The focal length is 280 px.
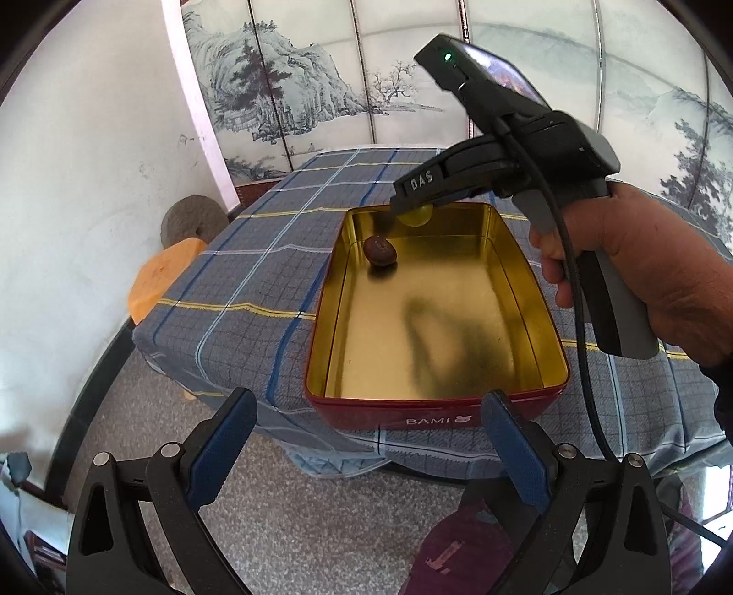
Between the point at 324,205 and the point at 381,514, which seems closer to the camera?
the point at 324,205

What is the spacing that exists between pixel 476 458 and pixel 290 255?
311mm

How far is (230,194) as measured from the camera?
1603mm

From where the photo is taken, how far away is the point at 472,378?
0.207m

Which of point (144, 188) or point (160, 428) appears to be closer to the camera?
point (160, 428)

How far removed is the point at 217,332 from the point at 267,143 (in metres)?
1.438

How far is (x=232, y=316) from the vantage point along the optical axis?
28.9 centimetres

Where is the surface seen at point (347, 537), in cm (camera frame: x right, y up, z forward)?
(-5.3, -61.5, 57.5)

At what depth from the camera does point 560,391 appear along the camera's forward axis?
0.463 ft

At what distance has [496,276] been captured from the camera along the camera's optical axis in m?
0.277

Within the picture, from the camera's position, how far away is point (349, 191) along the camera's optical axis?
1.542 feet

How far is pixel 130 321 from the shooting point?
3.724ft

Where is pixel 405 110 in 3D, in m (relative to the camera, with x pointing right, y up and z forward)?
(0.155, 0.816, 0.933)

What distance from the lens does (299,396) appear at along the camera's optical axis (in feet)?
0.711

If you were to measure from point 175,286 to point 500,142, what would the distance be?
0.438m

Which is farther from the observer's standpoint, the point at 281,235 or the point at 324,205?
the point at 324,205

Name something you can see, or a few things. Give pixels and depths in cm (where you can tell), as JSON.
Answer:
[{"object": "orange stool", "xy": [163, 275], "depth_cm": 70.2}, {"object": "dark brown fruit", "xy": [379, 250], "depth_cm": 29.5}, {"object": "round stone disc", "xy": [195, 220], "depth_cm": 135.1}, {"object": "tomato", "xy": [415, 216]}, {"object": "painted folding screen", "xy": [367, 83], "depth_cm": 93.3}]

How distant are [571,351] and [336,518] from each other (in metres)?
0.732
